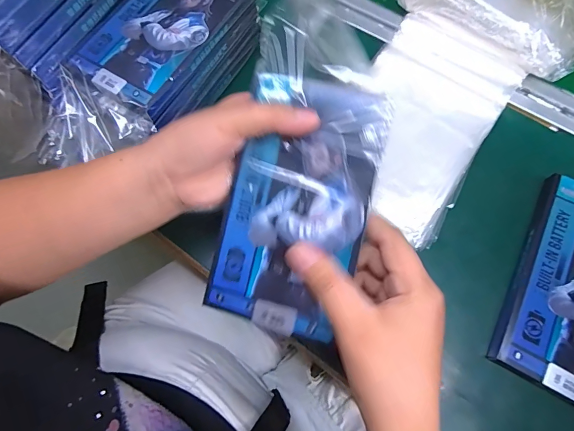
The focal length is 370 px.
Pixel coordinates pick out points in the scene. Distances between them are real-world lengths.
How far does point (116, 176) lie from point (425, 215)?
0.243m

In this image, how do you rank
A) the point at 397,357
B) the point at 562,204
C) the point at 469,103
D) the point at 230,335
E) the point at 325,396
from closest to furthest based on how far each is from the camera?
the point at 397,357 < the point at 562,204 < the point at 469,103 < the point at 325,396 < the point at 230,335

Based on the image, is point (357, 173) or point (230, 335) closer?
point (357, 173)

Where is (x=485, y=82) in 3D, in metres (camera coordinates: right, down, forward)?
(0.188, -0.127, 0.329)

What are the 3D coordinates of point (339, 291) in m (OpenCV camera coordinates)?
(0.030, 0.042, 0.212)

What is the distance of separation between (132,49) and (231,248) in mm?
199

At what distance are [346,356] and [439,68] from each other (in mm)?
281

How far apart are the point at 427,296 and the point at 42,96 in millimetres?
346

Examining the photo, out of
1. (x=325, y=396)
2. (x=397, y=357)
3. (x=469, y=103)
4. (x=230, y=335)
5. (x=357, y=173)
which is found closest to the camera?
(x=397, y=357)

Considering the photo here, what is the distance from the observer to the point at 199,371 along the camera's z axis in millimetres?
349

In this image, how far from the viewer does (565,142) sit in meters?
0.332

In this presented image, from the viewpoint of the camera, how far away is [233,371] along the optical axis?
1.221ft

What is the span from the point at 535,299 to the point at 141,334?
0.343 meters

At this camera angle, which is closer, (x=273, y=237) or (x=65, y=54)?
(x=273, y=237)

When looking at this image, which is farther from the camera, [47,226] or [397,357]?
[47,226]

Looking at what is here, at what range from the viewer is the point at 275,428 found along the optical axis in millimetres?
332

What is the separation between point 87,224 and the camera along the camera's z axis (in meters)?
0.261

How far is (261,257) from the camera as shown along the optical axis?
0.817ft

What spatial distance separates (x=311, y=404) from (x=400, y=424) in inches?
8.44

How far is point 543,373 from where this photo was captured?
0.870ft

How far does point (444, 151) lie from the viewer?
323mm

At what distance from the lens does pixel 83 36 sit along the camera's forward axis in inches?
12.31

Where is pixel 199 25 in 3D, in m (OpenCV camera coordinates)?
(-0.077, -0.168, 0.311)
